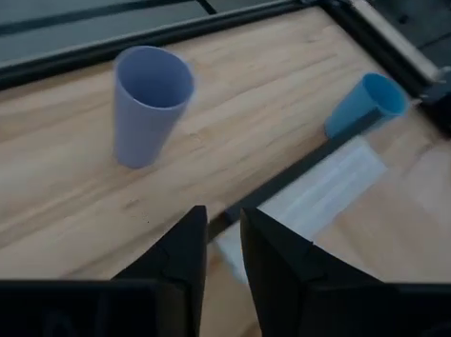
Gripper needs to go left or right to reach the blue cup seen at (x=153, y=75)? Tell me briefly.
Left, that's it.
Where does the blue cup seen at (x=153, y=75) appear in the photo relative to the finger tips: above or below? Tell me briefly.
In the photo, the blue cup seen at (x=153, y=75) is above the finger tips.
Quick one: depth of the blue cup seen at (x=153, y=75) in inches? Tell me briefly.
About 12.7 inches from the camera.
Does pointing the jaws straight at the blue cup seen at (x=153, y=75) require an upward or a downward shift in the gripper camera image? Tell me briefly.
Move up in the image.
